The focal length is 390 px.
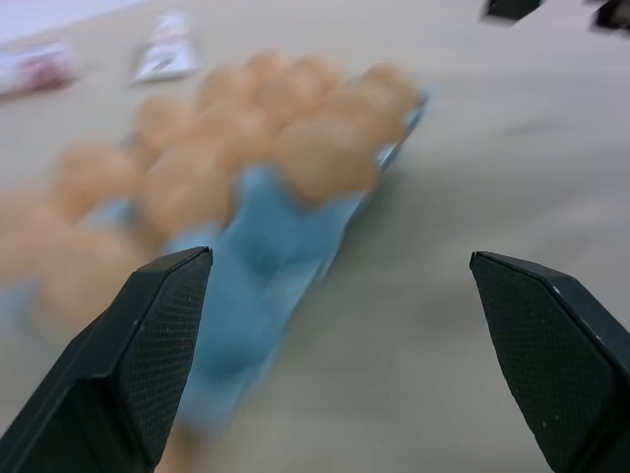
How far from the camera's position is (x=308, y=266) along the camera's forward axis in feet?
0.547

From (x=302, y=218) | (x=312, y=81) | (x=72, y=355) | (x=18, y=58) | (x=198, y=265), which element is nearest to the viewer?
(x=72, y=355)

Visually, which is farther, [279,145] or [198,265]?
[279,145]

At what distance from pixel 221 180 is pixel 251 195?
0.68 inches

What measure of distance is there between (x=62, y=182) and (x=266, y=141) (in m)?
0.100

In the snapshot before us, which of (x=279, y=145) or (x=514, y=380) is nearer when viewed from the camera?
(x=514, y=380)

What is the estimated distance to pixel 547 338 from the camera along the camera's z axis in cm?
7.1

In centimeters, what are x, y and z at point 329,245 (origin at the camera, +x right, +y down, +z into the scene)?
(0.6, 0.3, 17.4)

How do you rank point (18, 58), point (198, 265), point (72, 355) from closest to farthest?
point (72, 355)
point (198, 265)
point (18, 58)

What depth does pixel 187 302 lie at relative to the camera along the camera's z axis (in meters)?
0.083

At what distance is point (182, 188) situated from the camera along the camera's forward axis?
0.559ft

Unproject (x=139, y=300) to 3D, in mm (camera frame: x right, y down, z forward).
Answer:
(-31, 11, 68)

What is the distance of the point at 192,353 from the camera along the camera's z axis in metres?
0.086

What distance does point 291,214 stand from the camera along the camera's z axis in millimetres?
172

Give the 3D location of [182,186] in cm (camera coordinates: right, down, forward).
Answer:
(-5.8, -2.3, 17.1)

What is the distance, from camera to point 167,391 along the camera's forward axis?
0.236 ft

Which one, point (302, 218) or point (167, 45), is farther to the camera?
point (167, 45)

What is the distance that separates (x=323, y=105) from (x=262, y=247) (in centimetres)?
10.6

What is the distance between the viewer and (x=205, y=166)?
17.8 cm

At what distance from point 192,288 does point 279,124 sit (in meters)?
0.152

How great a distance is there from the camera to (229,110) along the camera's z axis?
21.3 cm

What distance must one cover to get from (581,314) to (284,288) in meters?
0.109

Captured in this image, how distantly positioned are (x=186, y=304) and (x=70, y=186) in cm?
13.7
